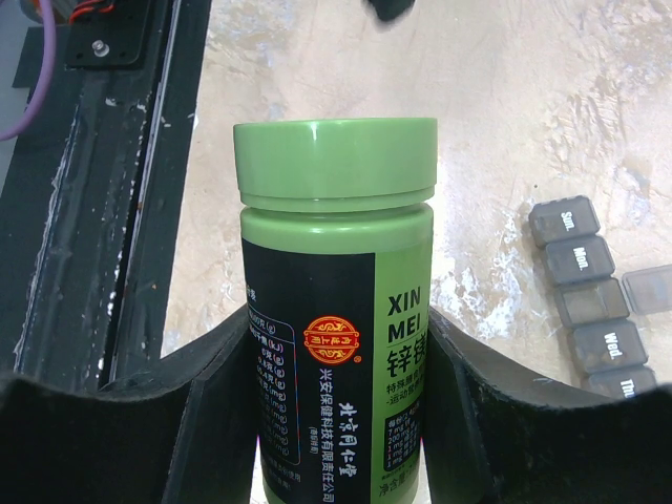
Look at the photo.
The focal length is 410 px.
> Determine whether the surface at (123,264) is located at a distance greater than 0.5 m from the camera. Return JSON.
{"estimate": false}
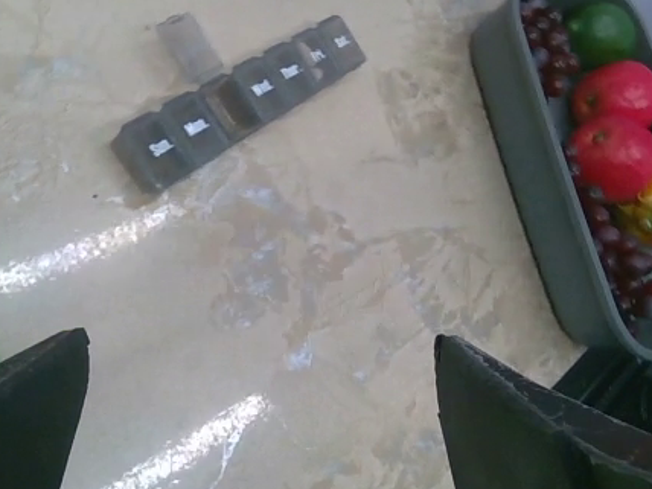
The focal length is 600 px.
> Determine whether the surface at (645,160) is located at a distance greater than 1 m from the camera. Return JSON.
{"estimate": false}
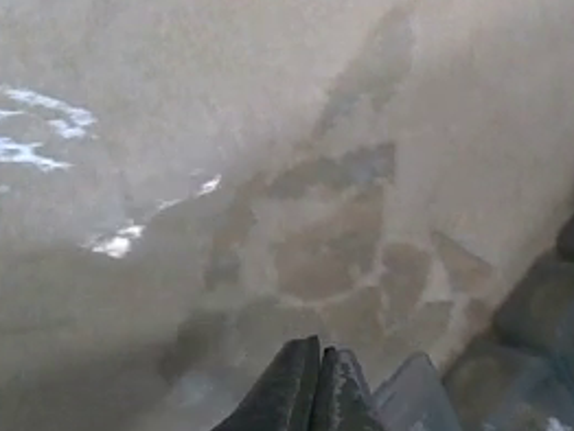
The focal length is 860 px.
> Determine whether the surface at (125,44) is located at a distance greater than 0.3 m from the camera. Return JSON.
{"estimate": false}
